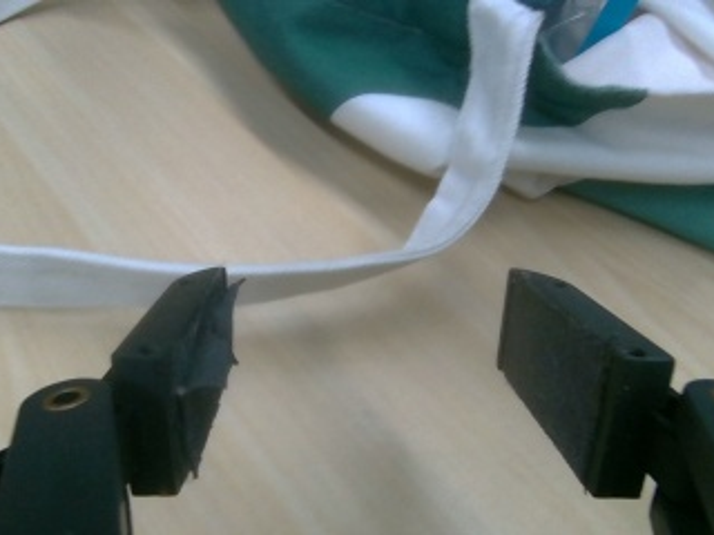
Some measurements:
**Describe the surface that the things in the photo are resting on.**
They are resting on a light, wood-grained surface.

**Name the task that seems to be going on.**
Possibly grasping a white fabric strap

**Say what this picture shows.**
Two black gripper fingers are open above a light wood-grained surface, with a white strap running across it and green and white fabric at the top right.

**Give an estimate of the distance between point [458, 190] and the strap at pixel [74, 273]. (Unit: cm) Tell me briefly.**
approx 11.9 cm

